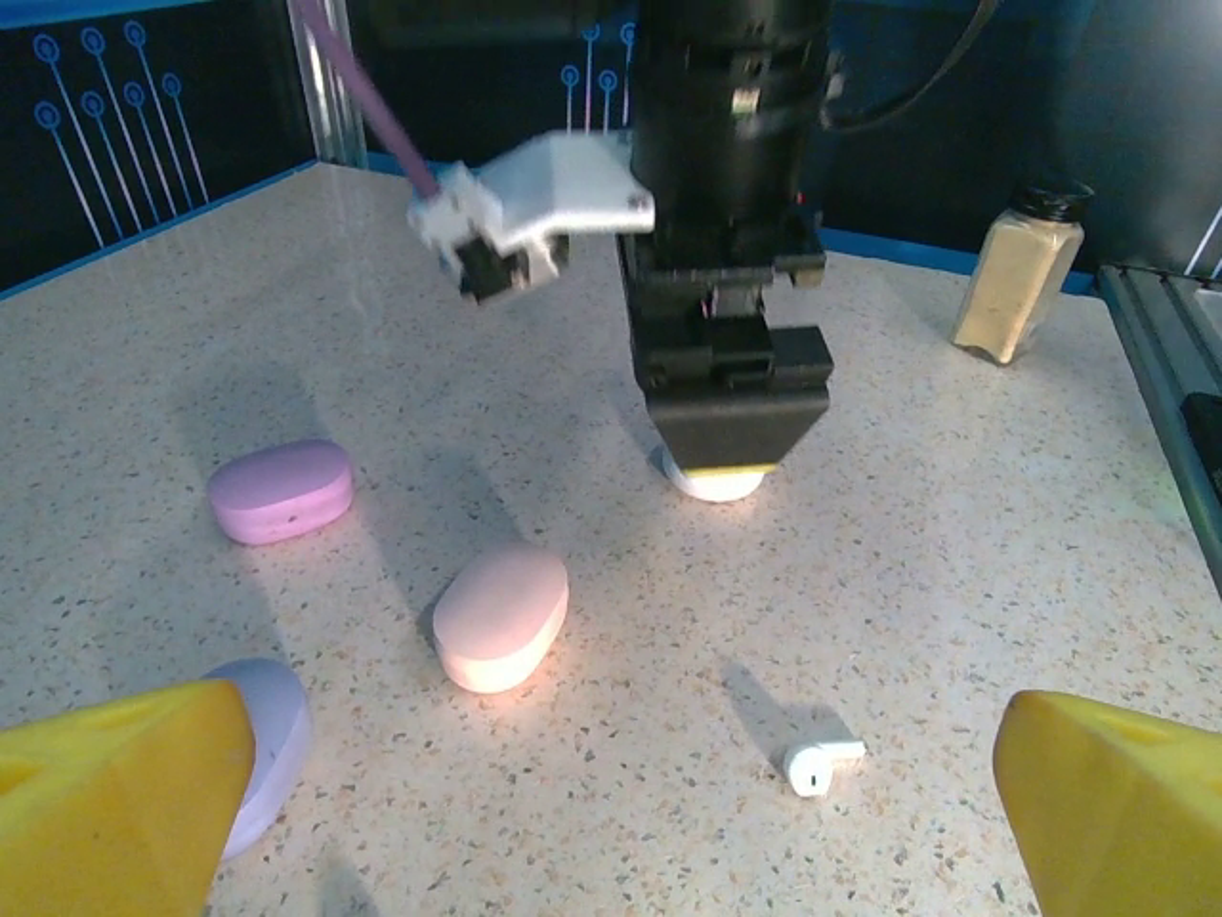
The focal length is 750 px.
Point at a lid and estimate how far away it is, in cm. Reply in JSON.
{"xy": [1054, 199], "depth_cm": 41.1}
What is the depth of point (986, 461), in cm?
38.9
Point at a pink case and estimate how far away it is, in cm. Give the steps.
Location: (281, 491)
Opposite edges: (215, 511), (350, 472)
Size in the image = √((350 − 215)² + (511 − 472)²) = 141 px
Physical size ≈ 5.6 cm
Depth = focal length × physical size / size in the image = 750 × 5.6 / 141 = 29.8 cm
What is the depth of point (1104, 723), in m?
0.074
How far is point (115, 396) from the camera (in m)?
0.401
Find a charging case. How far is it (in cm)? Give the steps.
Location: (499, 619)
Opposite edges: (454, 678), (548, 553)
Size in the image = √((548 − 454)² + (678 − 553)²) = 156 px
Physical size ≈ 5.7 cm
Depth = focal length × physical size / size in the image = 750 × 5.7 / 156 = 27.4 cm
